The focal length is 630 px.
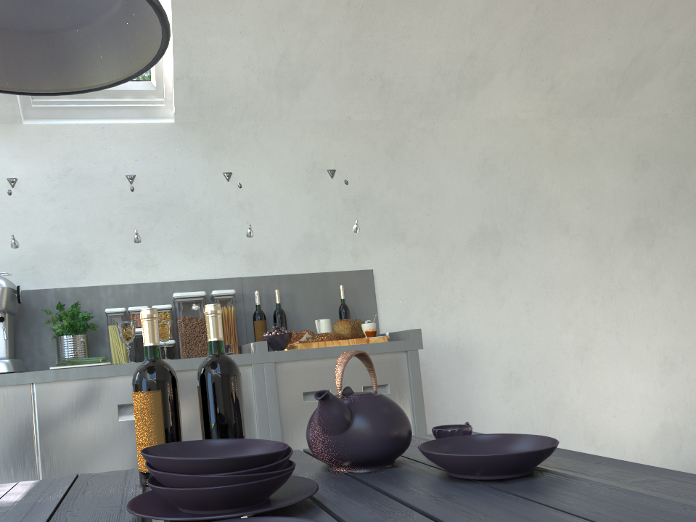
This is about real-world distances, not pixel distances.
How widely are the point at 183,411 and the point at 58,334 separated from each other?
767 millimetres

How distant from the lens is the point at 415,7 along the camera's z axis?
3543mm

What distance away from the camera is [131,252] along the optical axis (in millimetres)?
3313

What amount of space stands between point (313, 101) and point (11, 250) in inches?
72.6

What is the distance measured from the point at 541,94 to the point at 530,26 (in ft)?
1.46

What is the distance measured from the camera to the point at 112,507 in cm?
100

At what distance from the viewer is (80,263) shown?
10.6ft

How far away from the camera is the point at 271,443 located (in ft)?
3.35

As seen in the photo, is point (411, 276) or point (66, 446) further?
point (411, 276)

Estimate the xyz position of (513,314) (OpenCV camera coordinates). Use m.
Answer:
(0.99, 0.33, 3.95)

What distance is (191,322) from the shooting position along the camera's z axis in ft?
10.6

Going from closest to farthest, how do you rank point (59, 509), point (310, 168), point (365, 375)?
point (59, 509) < point (365, 375) < point (310, 168)

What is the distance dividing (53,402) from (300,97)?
6.94 feet

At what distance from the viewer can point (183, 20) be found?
126 inches

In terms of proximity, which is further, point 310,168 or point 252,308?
point 310,168

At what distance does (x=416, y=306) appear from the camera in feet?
12.4

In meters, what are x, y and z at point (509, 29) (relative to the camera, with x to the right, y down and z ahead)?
(0.89, -1.27, 3.79)

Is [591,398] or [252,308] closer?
[252,308]

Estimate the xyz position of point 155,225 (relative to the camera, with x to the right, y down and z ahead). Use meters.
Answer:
(-1.04, -0.20, 3.38)

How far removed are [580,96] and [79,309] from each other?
3.25m

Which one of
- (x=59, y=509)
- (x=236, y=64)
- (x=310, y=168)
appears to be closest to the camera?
(x=59, y=509)

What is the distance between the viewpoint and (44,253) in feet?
10.4

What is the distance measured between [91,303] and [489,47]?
2631 millimetres
